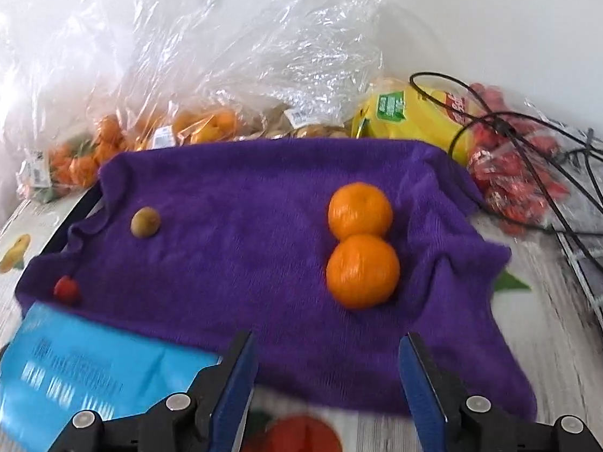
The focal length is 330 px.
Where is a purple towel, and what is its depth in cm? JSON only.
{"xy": [239, 251], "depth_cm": 24.3}
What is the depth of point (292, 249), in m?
0.240
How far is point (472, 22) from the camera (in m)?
0.287
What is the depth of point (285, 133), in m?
0.302
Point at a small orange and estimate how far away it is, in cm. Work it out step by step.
Location: (362, 273)
Opposite edges: (326, 279), (398, 263)
Size in pixels = √((398 - 326)² + (279 - 263)²) = 74 px
Actual size ≈ 4.3 cm
Depth = focal length · actual size / size in pixels = 330 · 4.3 / 74 = 19.2 cm
